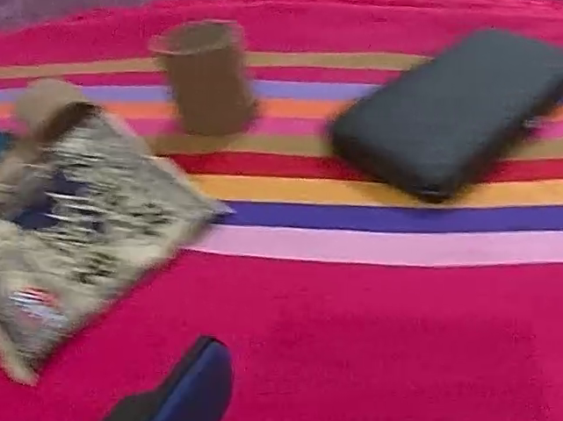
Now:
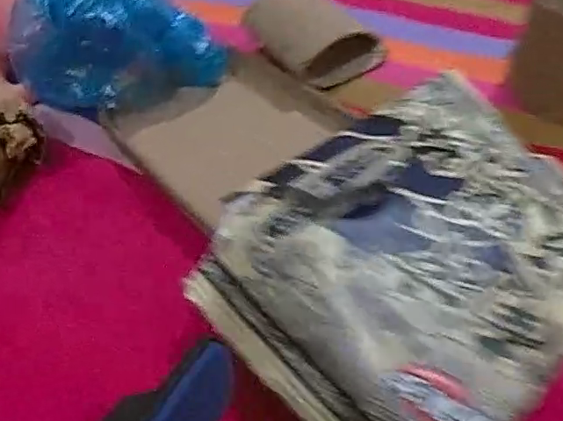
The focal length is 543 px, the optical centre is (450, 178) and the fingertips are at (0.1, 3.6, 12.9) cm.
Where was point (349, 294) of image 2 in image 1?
[5, 253]
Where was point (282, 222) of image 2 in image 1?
out of view
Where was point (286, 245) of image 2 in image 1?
out of view
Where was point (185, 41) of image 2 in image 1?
out of view
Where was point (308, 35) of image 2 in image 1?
[40, 111]
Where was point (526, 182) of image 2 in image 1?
[132, 176]
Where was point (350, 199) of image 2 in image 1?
[22, 202]
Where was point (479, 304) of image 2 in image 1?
[80, 253]
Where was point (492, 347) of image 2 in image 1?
[80, 277]
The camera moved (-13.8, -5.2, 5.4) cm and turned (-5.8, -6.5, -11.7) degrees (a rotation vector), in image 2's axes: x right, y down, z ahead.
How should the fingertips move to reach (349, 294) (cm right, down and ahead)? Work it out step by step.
Match in image 1: (5, 253)
Lens distortion: too large to triangulate
Estimated depth ≈ 13.4 cm
Right of the camera ≈ -2.6 cm
Down from the camera ≈ 3.0 cm
From the fingertips = (right, down, depth) - fingertips = (-2.6, 3.0, 13.4) - (0.1, 3.6, 12.9) = (-2.7, -0.6, 0.5) cm
Between the fingers? maybe
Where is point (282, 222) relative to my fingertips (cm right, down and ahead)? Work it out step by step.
Match in image 1: out of view, so can't triangulate
Estimated depth ≈ 14.1 cm
Right of the camera = (x - centre x) · depth / focal length = (282 - 450) · 14.1 / 543 = -4.4 cm
Down from the camera = (y - centre y) · depth / focal length = (222 - 178) · 14.1 / 543 = 1.1 cm
From the fingertips = (right, down, depth) - fingertips = (-4.4, 1.1, 14.1) - (0.1, 3.6, 12.9) = (-4.5, -2.5, 1.2) cm
Between the fingers? no
